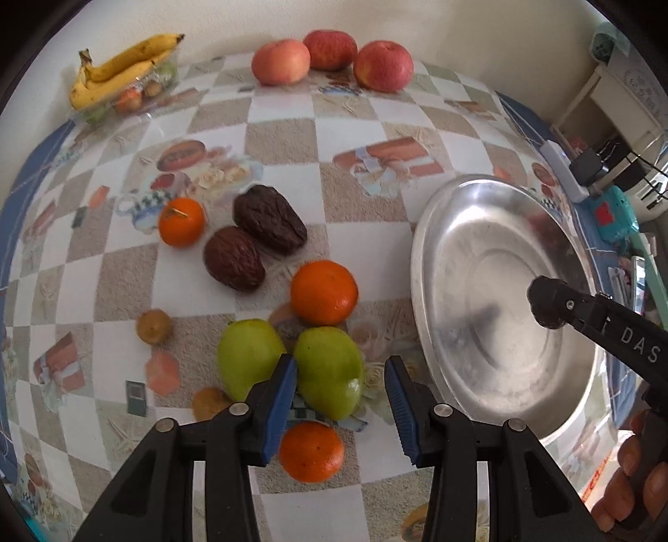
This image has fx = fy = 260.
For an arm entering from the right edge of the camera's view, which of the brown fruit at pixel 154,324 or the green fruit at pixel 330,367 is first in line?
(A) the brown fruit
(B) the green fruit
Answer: (B)
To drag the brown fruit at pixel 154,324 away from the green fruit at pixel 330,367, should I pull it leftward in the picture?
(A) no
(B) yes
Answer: (B)
